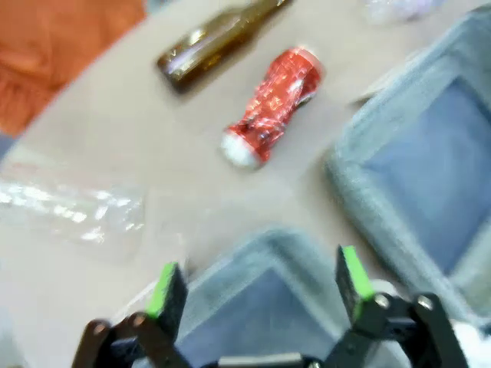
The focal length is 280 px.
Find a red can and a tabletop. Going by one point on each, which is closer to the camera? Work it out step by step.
Red can: pixel (272, 104), depth: about 26.1 cm
Tabletop: pixel (138, 152), depth: about 30.6 cm
Compare the depths: 26.1 < 30.6
Closer: red can
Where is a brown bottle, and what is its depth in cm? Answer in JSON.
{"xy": [219, 34], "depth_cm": 28.5}
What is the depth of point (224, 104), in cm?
30.9
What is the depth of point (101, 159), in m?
0.308
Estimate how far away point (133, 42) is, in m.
0.338
